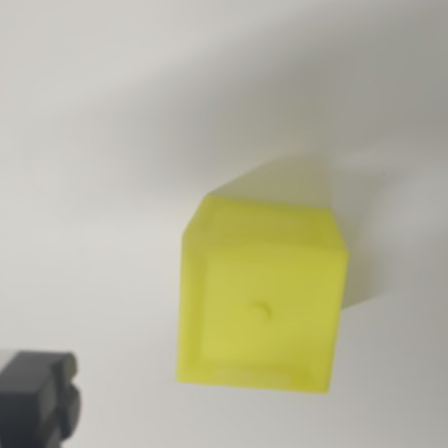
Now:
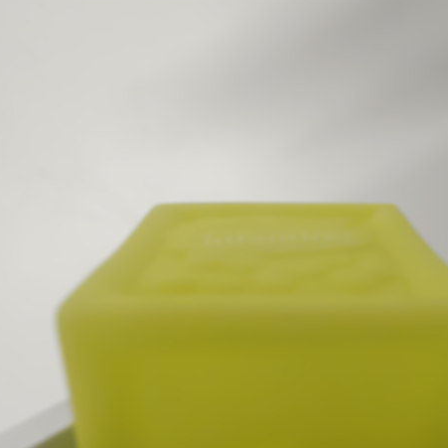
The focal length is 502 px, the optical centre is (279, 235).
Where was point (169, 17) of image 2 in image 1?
[95, 18]
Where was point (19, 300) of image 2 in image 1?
out of view
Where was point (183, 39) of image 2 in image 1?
[116, 56]
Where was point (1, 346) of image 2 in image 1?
out of view
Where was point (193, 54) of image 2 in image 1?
[131, 82]
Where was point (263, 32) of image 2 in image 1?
[249, 60]
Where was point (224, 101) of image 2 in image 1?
[177, 162]
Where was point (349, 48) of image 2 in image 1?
[383, 101]
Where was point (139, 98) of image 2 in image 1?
[38, 143]
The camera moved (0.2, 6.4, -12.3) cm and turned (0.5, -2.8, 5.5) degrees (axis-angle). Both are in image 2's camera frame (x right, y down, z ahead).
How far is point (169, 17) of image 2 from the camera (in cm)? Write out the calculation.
In image 1: (95, 18)
Lens distortion: small
Corrected for the turn = (95, 18) rotated by (-0.5, 2.8, -5.5) degrees = (104, 44)
Disparity in x = 104 - 169 = -65 px
Pixels from centre = 104 - 279 = -175 px
Depth = (focal length × move right - pixels from centre × move ahead) / disparity = (502 × 0.2 - (-175) × (-12.3)) / (-65) = (100.4 - 2152.5) / (-65) = -2052.1 / (-65) = 31.6 cm
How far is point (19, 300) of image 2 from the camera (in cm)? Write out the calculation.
In image 1: out of view, so can't triangulate
Estimated depth ≈ 37.6 cm
